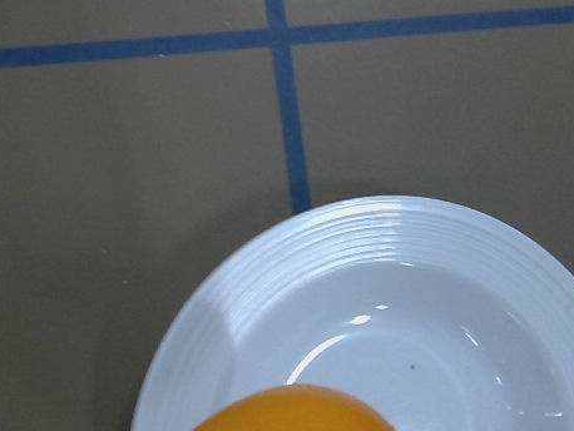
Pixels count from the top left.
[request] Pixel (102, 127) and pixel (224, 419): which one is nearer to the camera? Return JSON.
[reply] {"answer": "pixel (224, 419)"}
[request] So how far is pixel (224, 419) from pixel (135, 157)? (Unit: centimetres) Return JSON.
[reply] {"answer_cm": 14.7}
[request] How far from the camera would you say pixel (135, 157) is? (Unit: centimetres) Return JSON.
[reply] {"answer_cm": 28.0}
